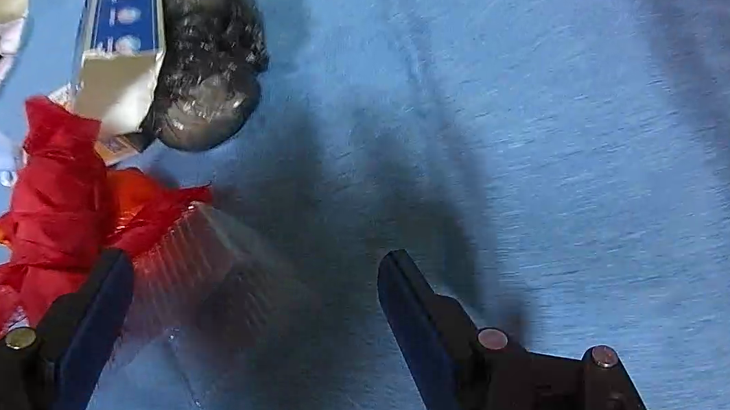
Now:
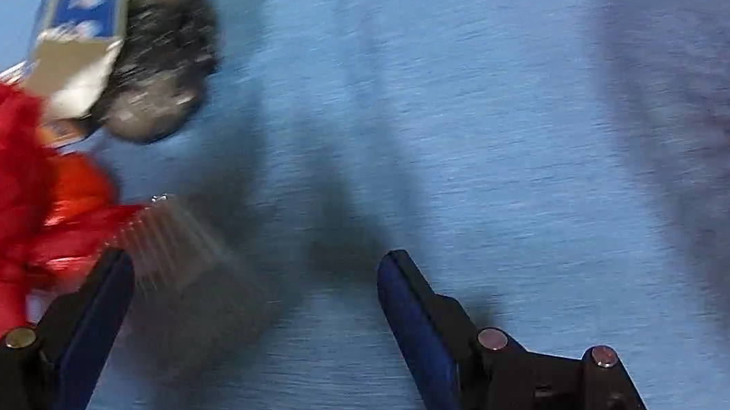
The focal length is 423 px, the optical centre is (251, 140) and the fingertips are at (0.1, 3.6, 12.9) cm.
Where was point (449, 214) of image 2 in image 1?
[512, 193]
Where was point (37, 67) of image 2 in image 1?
[83, 87]
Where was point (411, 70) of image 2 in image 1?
[460, 47]
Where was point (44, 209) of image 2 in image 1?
[102, 227]
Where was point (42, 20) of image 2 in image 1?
[82, 40]
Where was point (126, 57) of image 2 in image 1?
[172, 67]
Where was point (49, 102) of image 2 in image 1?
[100, 120]
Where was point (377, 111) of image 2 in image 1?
[431, 93]
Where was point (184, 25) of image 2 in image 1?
[226, 28]
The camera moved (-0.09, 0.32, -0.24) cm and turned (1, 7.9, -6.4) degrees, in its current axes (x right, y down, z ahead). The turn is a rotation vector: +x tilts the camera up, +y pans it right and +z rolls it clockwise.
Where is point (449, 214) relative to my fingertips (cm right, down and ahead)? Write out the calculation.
In image 1: (512, 193)
Lens distortion: too large to triangulate
Depth ≈ 14.2 cm
Right of the camera ≈ 7.3 cm
Down from the camera ≈ 2.7 cm
Offset = (right, down, depth) − fingertips = (7.3, 2.7, 14.2) − (0.1, 3.6, 12.9) = (7.2, -0.9, 1.3) cm
Between the fingers? no
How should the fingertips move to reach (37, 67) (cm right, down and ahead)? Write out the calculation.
In image 1: (83, 87)
Lens distortion: too large to triangulate
Depth ≈ 18.2 cm
Right of the camera ≈ -10.3 cm
Down from the camera ≈ -3.5 cm
Offset = (right, down, depth) − fingertips = (-10.3, -3.5, 18.2) − (0.1, 3.6, 12.9) = (-10.4, -7.1, 5.3) cm
Between the fingers? no
